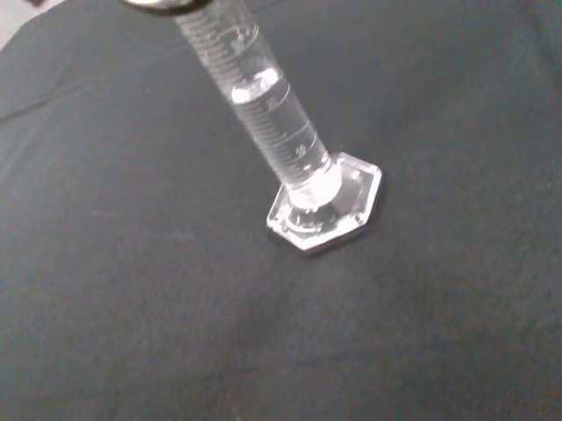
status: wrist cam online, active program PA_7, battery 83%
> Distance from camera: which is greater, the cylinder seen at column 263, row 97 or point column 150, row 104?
point column 150, row 104
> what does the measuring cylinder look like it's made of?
It looks like clear glass or clear plastic.
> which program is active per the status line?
The active program is PA_7.
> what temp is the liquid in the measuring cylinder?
Can't tell from a photo.
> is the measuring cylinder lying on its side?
No, it's standing on its base.
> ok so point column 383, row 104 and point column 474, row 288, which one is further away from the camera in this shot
point column 383, row 104
